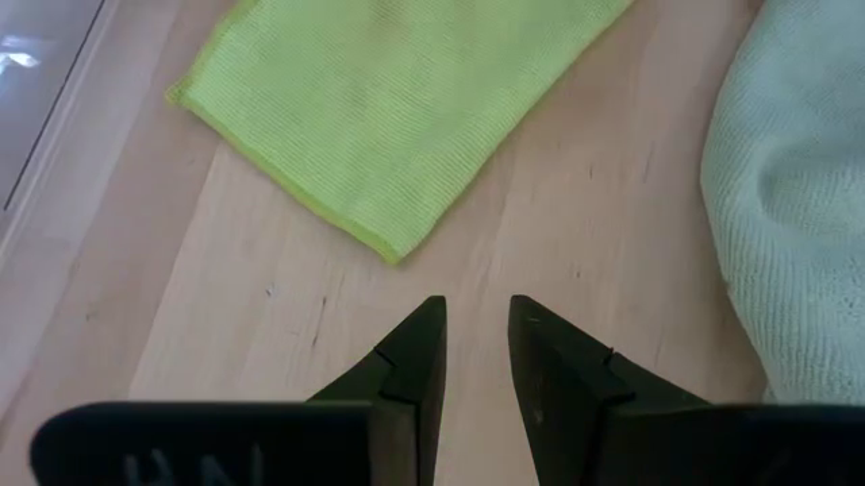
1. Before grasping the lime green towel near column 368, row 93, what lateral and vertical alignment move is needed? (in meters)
0.044m to the left, 0.053m up
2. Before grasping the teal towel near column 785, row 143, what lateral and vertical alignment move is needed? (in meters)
0.132m to the right, 0.035m up
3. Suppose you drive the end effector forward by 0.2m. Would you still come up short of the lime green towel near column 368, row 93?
no
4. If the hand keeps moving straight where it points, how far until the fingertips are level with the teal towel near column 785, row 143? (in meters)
approximately 0.084m
